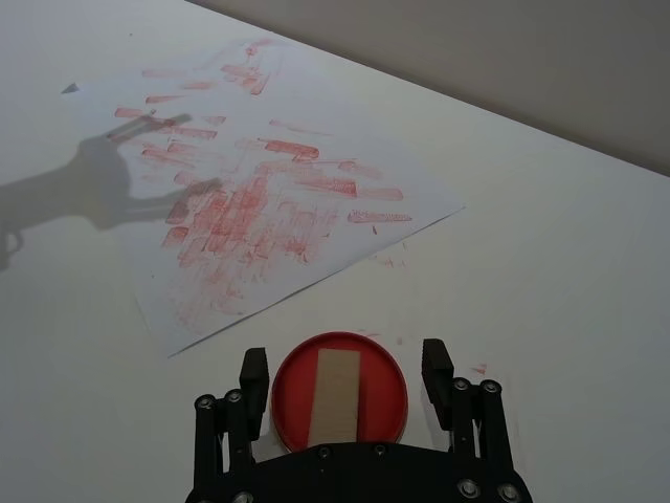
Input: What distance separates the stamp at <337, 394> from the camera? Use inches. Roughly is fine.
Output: Approximately 7 in.
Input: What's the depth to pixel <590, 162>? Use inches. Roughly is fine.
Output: Somewhere near 12 in.
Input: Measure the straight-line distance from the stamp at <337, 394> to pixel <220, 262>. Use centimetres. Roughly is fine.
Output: approx 12 cm
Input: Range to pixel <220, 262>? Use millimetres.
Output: Maybe 250 mm.
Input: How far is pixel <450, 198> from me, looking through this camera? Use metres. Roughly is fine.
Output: Maybe 0.28 m.
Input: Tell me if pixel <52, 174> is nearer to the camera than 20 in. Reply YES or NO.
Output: YES
